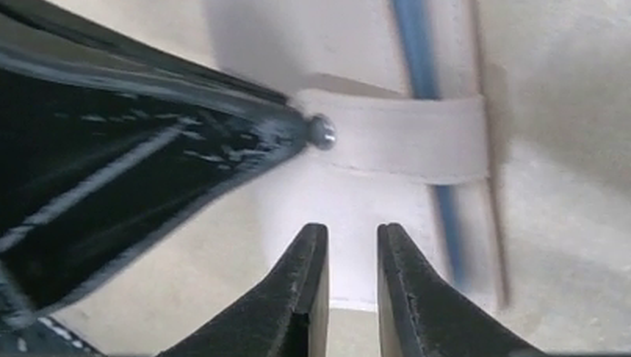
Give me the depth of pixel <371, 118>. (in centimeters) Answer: 17.0
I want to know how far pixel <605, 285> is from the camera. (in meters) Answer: 0.167
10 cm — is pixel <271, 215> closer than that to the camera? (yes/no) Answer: No.
